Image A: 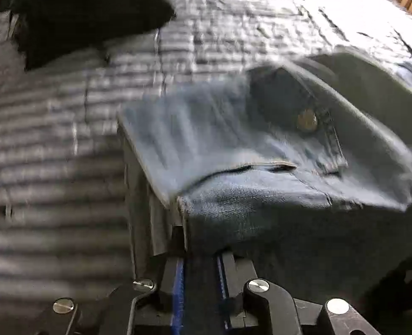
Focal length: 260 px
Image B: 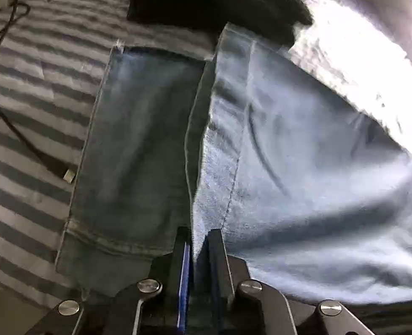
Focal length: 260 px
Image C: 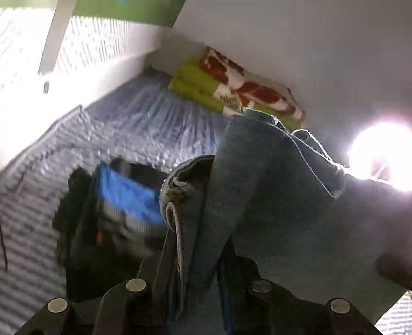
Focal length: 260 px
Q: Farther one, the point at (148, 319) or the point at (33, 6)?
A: the point at (33, 6)
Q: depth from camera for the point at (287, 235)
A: about 5.2 inches
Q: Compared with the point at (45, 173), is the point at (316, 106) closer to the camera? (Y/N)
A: N
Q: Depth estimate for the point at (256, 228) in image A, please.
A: about 4.6 inches
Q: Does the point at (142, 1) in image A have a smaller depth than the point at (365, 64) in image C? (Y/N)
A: Y
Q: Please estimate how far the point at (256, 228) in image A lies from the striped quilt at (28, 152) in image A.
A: about 9.8 inches
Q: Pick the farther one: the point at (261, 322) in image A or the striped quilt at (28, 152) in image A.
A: the striped quilt at (28, 152) in image A
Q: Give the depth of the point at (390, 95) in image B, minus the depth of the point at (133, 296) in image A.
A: 16.0 inches
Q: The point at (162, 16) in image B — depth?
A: about 11.0 inches
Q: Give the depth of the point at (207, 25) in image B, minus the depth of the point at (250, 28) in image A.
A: -3.4 inches
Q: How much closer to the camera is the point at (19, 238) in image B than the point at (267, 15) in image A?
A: 10.5 inches
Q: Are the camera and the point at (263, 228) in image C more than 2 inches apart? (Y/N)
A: Y
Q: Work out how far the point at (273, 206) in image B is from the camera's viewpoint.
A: about 7.5 inches
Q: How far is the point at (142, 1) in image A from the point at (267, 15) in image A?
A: about 9.4 inches
